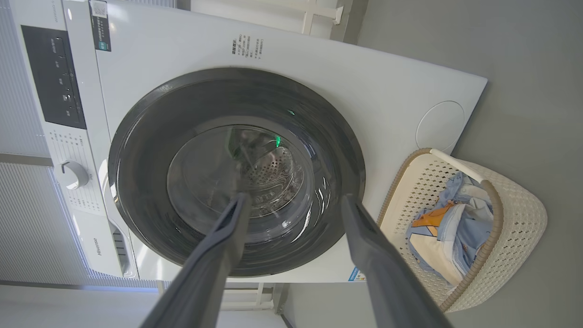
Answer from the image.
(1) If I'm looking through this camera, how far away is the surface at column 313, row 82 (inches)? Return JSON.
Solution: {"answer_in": 15.1}
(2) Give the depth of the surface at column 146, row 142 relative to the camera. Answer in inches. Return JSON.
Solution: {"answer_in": 14.8}
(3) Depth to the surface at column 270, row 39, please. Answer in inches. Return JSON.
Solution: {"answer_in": 13.5}
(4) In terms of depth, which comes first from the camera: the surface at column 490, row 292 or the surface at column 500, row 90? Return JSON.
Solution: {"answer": "surface at column 490, row 292"}
